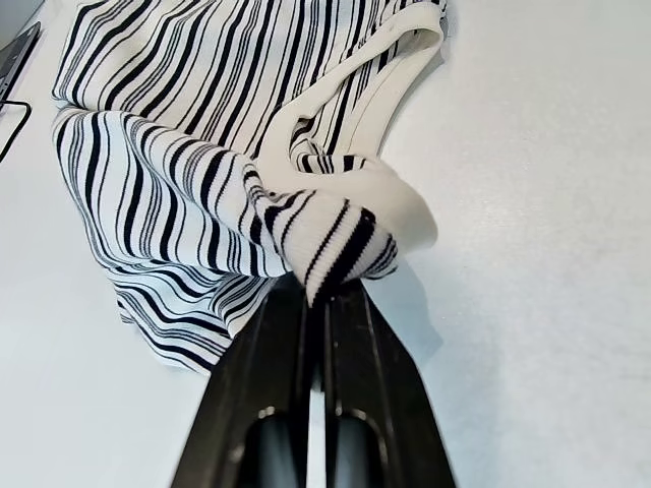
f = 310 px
Estimate the distance that separates the spot at (218, 35) and the striped fabric at pixel (336, 238). Say it as you would aloud.
two hundred forty millimetres
Estimate the distance from the camera to the striped fabric at pixel (336, 238). Say it as you would aloud.
seventy-two millimetres
I want to know how far the spot at (452, 126) is from the camera. Say it as you would aloud.
one hundred sixty-one millimetres
is the spot at (218, 35) nearer to camera compared to the spot at (143, 459)
Reply YES or NO.
NO
Please tell me the depth of the spot at (121, 406) as seen from the camera. Say it as you would aloud.
one hundred eighty millimetres
What's the distance from my viewpoint to the spot at (468, 294)? Say it as you would aloud.
one hundred thirty-one millimetres
Give me the range from the camera to the spot at (612, 76). Say it as you would aloud.
one hundred thirty-eight millimetres
